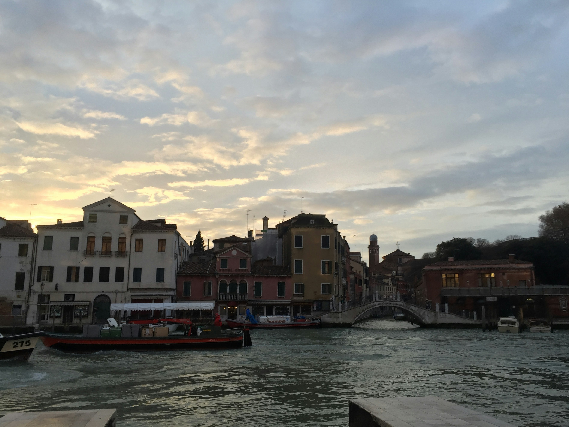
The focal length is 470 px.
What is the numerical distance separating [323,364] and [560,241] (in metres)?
54.4

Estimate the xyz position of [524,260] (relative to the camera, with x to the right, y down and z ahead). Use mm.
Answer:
(29872, 5884, 57954)

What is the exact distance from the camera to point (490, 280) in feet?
160

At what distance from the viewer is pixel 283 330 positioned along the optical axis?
1458 inches

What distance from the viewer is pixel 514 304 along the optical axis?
48083mm

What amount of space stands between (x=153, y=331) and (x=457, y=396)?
16346mm

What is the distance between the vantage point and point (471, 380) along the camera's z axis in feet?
49.8

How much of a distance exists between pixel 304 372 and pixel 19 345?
452 inches

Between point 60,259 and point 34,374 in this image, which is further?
point 60,259

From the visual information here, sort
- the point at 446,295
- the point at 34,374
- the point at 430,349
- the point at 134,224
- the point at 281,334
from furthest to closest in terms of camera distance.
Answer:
the point at 446,295
the point at 134,224
the point at 281,334
the point at 430,349
the point at 34,374

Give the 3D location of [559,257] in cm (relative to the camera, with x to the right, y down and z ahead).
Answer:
(3469, 555, 5860)

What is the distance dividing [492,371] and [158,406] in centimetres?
1227

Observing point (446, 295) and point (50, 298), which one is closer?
point (50, 298)

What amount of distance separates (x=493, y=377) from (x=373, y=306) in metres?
28.2

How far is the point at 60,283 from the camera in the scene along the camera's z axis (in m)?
37.8

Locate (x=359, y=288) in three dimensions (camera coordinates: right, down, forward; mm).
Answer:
(11408, 11399, 70762)

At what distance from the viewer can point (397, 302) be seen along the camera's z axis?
44270 millimetres

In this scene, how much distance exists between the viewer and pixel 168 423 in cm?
969

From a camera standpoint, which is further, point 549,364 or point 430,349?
point 430,349

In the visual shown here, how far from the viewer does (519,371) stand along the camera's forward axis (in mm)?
17155

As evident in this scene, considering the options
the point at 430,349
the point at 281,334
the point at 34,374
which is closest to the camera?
the point at 34,374

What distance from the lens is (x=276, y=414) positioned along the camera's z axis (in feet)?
34.4

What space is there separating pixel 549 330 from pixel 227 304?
1072 inches
